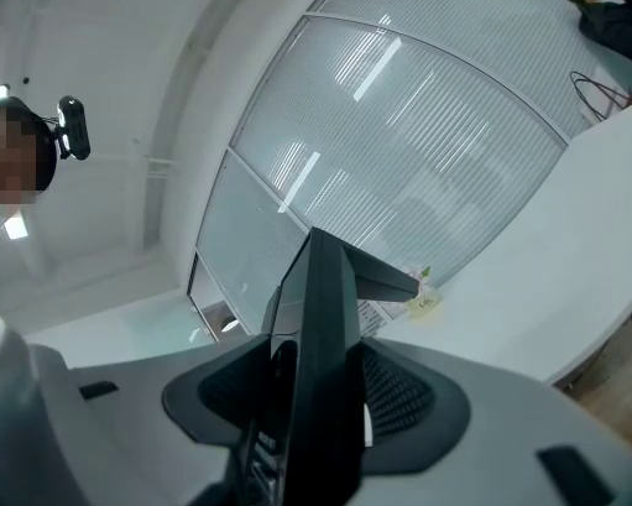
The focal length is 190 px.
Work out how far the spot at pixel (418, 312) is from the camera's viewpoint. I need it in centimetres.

Somewhere near 60.9cm.

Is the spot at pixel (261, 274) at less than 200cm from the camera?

Yes

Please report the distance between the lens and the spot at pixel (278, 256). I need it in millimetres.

Somewhere near 1104mm.

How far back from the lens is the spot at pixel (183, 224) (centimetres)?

The spot at pixel (183, 224) sits about 171.2cm away.

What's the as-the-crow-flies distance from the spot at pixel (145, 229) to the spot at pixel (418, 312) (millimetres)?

The distance is about 3036mm.

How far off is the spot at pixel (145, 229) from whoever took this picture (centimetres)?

It's 197.0cm away.

